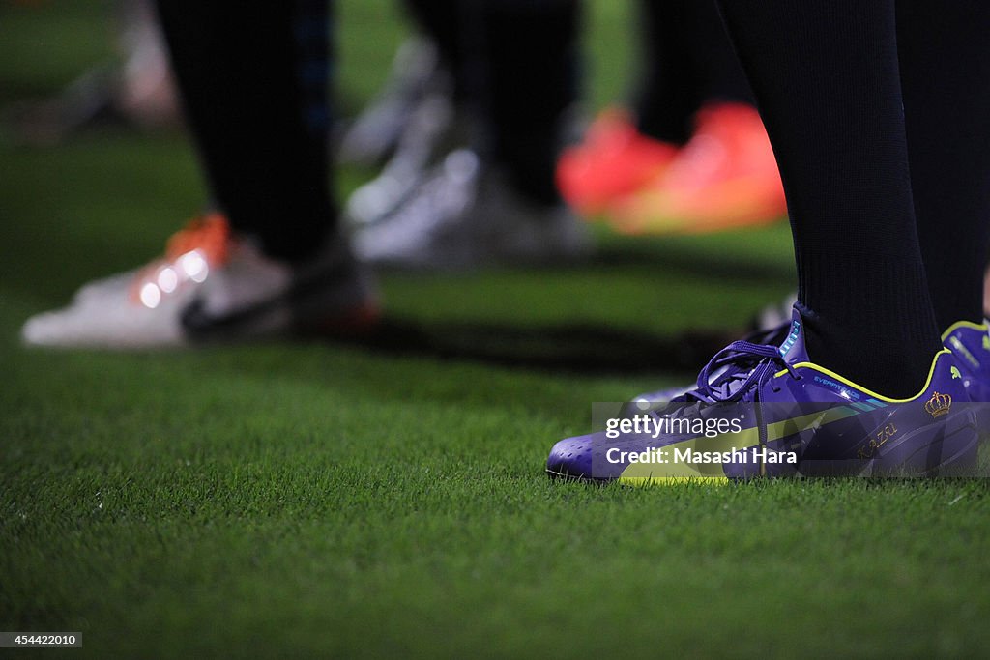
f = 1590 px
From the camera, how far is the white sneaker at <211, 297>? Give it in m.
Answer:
about 1.188m
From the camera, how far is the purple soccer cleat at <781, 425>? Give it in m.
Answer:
about 0.855m
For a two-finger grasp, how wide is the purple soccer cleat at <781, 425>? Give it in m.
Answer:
about 0.089m
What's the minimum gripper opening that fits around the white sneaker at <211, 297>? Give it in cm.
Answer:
about 9.2cm
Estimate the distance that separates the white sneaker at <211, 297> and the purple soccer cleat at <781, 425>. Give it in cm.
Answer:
about 50.1cm
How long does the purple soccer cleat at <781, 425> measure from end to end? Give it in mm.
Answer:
about 229mm
